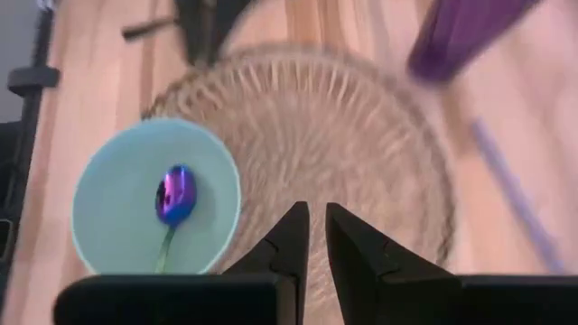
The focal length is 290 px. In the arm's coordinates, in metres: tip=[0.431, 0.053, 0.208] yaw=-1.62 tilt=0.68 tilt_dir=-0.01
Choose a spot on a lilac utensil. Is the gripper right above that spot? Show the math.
Lilac utensil: at (175, 202)
Going straight down, the gripper lands at: (304, 243)
Gap right in the picture: about -0.128 m
Gap up in the picture: about 0.036 m
Picture right, in the arm's axes = (cos(yaw), sin(yaw)) = (cos(-1.62), sin(-1.62)) = (-0.049, -0.999)
Picture up, in the arm's axes = (-sin(yaw), cos(yaw)) = (0.999, -0.049)
Move = gap right * picture right + gap up * picture up = -0.128 * (-0.049, -0.999) + 0.036 * (0.999, -0.049) = (0.042, 0.126) m
Target = tip + move = (0.431, 0.053) + (0.042, 0.126) = (0.473, 0.179) m
Distance to move = sqrt(0.042^2 + 0.126^2) = 0.133 m
Lined up (within 0.02 m)? 0.133 >= 0.02, so no
